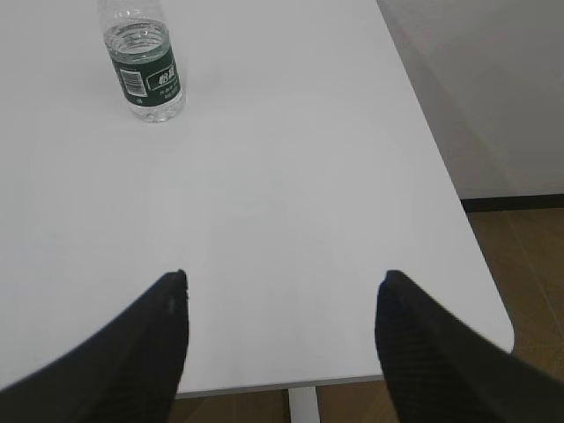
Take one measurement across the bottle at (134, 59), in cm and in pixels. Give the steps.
Actual size ≈ 5.8 cm
Opposite edges: (112, 65), (172, 50)
Size in pixels = sqrt((172 - 112)^2 + (65 - 50)^2) = 62 px
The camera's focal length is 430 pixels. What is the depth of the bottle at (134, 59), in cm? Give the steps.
Depth = focal length * actual size / size in pixels = 430 * 5.8 / 62 = 40.2 cm
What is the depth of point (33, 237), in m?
0.376
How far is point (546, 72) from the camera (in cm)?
87.5
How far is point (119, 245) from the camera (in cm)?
37.5
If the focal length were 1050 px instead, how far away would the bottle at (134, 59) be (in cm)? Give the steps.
Depth = focal length * actual size / size in pixels = 1050 * 5.8 / 62 = 98.2 cm
